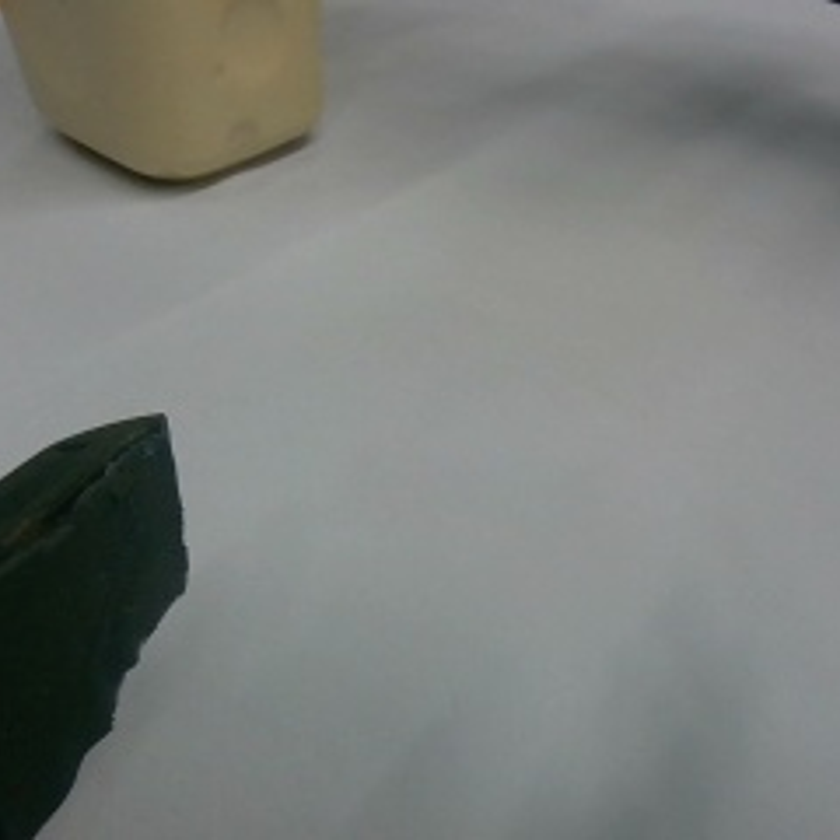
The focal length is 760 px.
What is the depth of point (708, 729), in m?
0.144
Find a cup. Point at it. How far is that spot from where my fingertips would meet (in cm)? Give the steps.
Where the fingertips would meet: at (551, 434), depth ≈ 11.2 cm
Cup: at (173, 82), depth ≈ 23.1 cm
Ahead = object depth − fingertip depth = 23.1 − 11.2 = 11.9 cm
Right of the fingertips ≈ -10.5 cm
Down from the fingertips ≈ -10.6 cm
Straight-line distance = √(ahead² + right² + down²) = √(11.9² + (-10.5)² + (-10.6)²) = 19.1 cm
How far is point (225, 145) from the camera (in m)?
0.256
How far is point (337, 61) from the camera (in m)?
0.357
